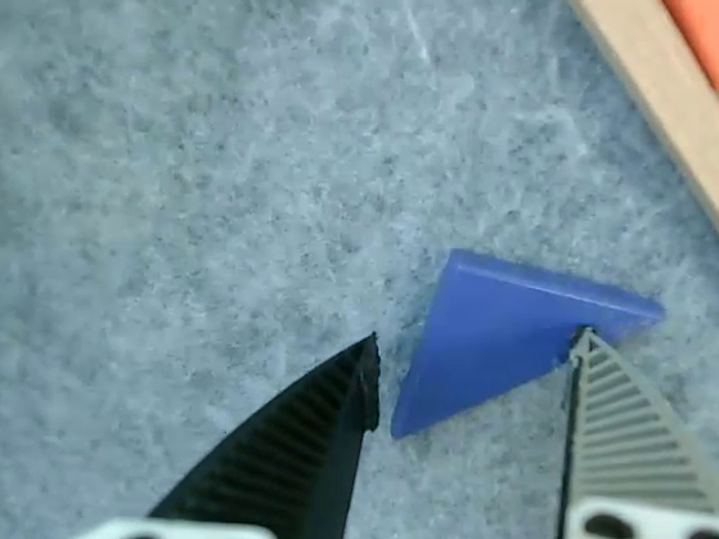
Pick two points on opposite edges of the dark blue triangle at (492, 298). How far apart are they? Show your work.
True size ≈ 3.0 cm
Endpoints: (472, 253), (530, 379)
Apparent size = √((530 - 472)² + (379 - 253)²) = 139 px
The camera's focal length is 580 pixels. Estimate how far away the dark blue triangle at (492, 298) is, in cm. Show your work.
Distance = focal length · true size / apparent size = 580 · 3.0 / 139 = 12.5 cm
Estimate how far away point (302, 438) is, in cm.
9.7
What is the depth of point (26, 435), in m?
0.14
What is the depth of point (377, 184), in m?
0.12
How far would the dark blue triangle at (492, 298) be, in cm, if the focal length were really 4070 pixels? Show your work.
Distance = focal length · true size / apparent size = 4070 · 3.0 / 139 = 87.8 cm
